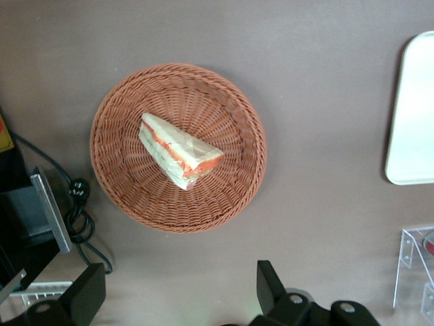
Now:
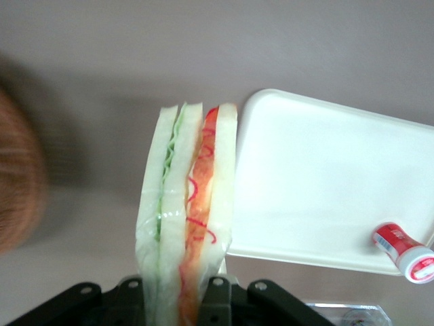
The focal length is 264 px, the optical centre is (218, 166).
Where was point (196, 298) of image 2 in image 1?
out of view
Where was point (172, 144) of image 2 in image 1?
out of view
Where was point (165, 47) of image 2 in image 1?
[332, 28]
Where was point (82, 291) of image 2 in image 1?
on the gripper
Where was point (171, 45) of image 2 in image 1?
[337, 24]
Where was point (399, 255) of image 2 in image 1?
out of view
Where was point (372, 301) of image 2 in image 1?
out of view
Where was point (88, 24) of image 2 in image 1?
[277, 28]
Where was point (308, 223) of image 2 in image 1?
out of view
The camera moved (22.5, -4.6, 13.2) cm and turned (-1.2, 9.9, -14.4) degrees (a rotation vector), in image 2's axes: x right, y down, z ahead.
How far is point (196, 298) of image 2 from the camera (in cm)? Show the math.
Same point in image 1: out of view, so can't triangulate
Estimated depth ≈ 11.2 cm
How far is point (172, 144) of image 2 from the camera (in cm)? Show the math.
Same point in image 1: out of view, so can't triangulate
Estimated depth ≈ 14.5 cm
